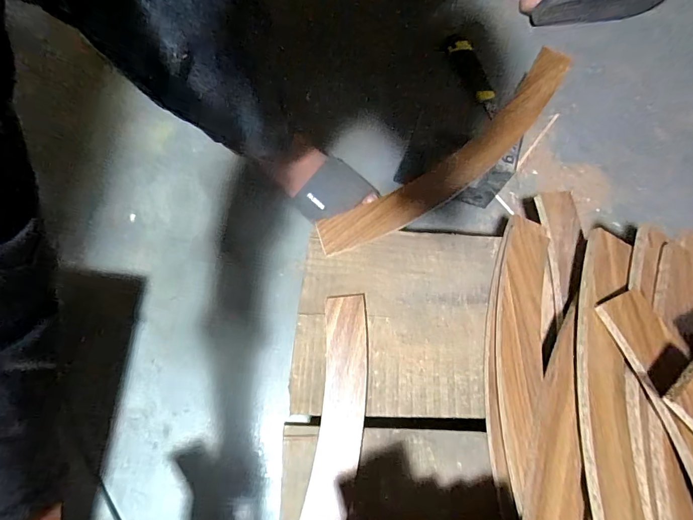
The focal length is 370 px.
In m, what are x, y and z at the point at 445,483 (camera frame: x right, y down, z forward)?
(0.109, 0.245, 0.410)

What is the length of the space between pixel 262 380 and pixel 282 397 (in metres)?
0.04

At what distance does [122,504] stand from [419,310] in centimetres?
45.4

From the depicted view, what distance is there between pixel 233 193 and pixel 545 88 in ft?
1.59

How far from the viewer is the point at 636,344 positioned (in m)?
0.35

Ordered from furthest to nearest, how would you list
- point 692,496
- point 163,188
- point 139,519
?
point 163,188, point 139,519, point 692,496

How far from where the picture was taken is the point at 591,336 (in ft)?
1.23

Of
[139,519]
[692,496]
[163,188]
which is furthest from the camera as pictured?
[163,188]

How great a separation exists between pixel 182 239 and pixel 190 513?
0.38 m

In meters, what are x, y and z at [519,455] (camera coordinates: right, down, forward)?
(0.171, 0.193, 0.369)

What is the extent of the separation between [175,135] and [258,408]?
0.45 meters

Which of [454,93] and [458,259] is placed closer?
[458,259]

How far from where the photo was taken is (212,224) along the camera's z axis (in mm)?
600

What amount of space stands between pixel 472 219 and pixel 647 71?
1.533 ft

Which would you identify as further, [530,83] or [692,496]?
[530,83]

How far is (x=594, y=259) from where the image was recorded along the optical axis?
0.40 metres

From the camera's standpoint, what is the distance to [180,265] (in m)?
0.58

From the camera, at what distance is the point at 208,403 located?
517mm

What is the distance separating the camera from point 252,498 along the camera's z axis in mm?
492

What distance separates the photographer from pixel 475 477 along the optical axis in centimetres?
40.9

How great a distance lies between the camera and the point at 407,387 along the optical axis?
42.8cm

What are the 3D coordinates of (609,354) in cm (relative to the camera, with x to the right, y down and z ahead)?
(26.1, 9.4, 37.2)

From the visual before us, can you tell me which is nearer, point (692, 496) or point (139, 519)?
point (692, 496)
